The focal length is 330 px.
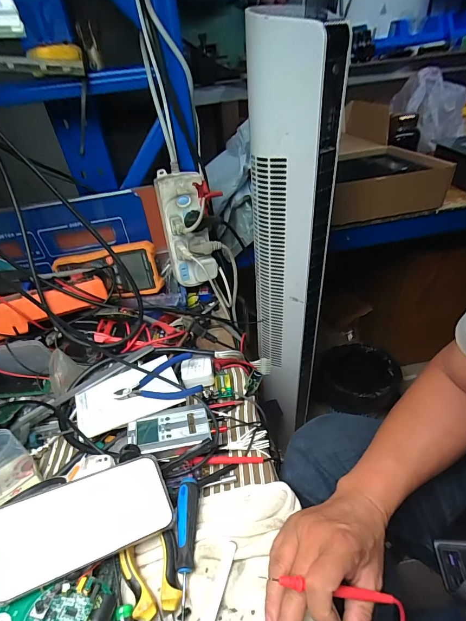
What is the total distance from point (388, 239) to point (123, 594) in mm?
880

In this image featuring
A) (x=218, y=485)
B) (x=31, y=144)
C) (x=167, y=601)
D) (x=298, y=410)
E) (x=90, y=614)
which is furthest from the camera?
(x=298, y=410)

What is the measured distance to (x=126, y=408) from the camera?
1.369ft

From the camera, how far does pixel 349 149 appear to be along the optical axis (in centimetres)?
98.4

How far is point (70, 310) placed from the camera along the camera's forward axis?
19.70 inches

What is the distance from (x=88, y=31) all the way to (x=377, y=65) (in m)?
0.896

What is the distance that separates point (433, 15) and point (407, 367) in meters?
1.155

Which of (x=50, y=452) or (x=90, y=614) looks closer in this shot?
(x=90, y=614)

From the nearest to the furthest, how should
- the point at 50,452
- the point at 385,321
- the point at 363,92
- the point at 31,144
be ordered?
the point at 50,452 → the point at 31,144 → the point at 363,92 → the point at 385,321

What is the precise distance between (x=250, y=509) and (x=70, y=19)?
2.217 ft

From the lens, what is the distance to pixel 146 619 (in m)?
0.233

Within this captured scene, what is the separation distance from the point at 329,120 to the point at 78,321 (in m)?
0.478

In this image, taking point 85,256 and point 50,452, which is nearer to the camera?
point 50,452

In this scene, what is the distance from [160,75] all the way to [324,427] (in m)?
0.520

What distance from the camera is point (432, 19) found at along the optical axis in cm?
123.9

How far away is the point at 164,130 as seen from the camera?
567mm

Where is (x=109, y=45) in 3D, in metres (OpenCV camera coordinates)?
(-0.175, -0.355, 0.563)

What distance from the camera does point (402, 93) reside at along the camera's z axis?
113.7 centimetres

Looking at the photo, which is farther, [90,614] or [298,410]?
[298,410]

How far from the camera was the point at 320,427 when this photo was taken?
0.413m

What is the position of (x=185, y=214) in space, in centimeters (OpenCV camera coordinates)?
(-8.0, -14.3, 59.7)

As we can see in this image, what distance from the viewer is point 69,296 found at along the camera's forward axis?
1.628 ft

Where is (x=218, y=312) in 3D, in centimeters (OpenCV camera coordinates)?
(-3.0, 2.0, 67.2)
